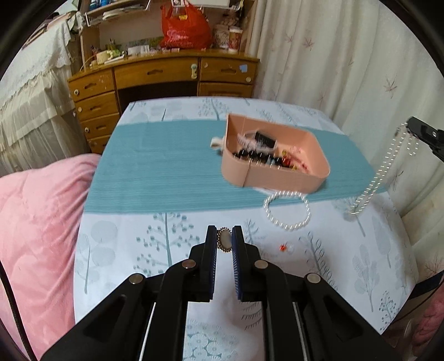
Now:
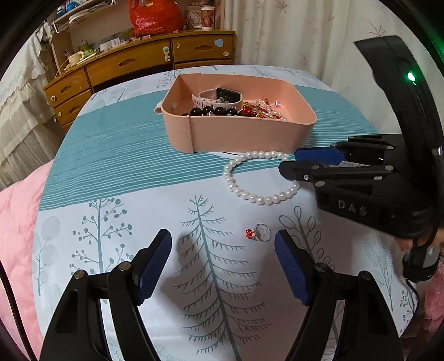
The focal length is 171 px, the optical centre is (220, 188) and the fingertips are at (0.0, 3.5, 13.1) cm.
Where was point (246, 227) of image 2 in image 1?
[280, 243]
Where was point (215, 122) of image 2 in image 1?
[265, 170]
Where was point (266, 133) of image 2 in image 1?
[295, 180]
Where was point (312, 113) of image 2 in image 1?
[327, 166]
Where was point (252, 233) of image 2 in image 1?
[284, 247]
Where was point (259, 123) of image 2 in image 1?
[293, 174]
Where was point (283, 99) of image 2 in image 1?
[306, 148]
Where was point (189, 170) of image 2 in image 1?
[239, 199]
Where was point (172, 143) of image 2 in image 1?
[226, 177]
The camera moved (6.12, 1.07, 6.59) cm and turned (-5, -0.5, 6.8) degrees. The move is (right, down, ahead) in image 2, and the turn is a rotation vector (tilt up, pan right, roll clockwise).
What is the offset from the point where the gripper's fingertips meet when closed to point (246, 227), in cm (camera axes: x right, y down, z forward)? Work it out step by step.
In image 1: (280, 243)
Lens distortion: too large to triangulate
Estimated depth ≈ 14.0 cm
Right of the camera = (x − centre x) × depth / focal length = (246 − 220) × 14.0 / 171 = 2.1 cm
Down from the camera = (y − centre y) × depth / focal length = (227 − 188) × 14.0 / 171 = 3.2 cm
Offset = (right, down, depth) − fingertips = (2.1, 3.2, 14.0) − (0.0, 3.5, 13.1) = (2.1, -0.3, 0.9) cm
If I closed now, would that point be between the fingertips? maybe
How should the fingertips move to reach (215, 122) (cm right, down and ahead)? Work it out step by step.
In image 1: (265, 170)
Lens distortion: small
With the camera's turn undone = (265, 170) rotated by (5, 0.5, -6.8) degrees = (264, 149)
Shift in x = 264 − 215 = 49 px
Pixels from centre = 264 − 220 = 44 px
Depth = (focal length × move right − pixels from centre × move ahead) / shift = (171 × 6.12 − 44 × 6.59) / 49 = (1046.52 − 289.96) / 49 = 756.56 / 49 = 15.4 cm
Right of the camera ≈ -0.5 cm
Down from the camera ≈ -6.3 cm
Offset = (right, down, depth) − fingertips = (-0.5, -6.3, 15.4) − (0.0, 3.5, 13.1) = (-0.5, -9.8, 2.3) cm
If I closed now, would that point be between the fingertips? no
